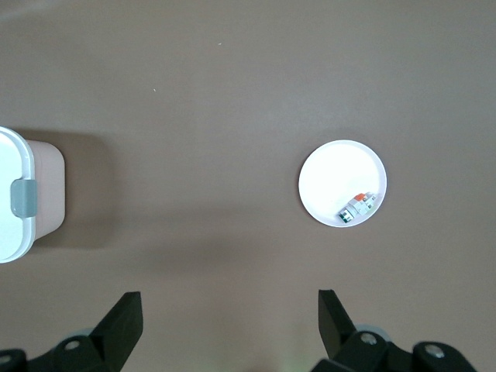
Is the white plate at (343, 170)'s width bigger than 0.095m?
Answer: Yes.
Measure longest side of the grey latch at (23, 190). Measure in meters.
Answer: 0.063m.
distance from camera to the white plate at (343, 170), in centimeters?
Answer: 64.0cm.
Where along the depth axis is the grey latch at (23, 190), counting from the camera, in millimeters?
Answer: 497mm.
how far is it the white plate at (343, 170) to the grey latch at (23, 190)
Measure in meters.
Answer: 0.598m.
